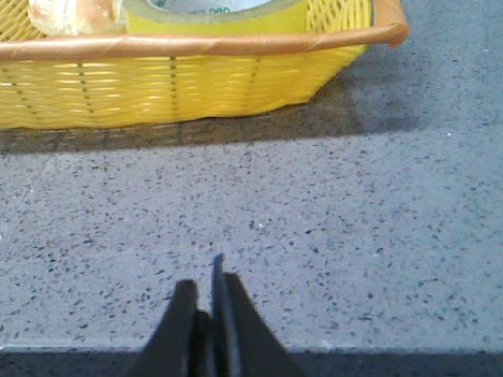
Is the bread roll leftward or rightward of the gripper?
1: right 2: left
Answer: 2
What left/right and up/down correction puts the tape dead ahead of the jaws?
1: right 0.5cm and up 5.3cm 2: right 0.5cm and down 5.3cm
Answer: 1
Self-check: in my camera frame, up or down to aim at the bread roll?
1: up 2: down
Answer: 1
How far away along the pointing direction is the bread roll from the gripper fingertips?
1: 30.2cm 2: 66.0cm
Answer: 1
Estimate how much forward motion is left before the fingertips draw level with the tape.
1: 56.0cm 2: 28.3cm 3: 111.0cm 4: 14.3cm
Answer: 2
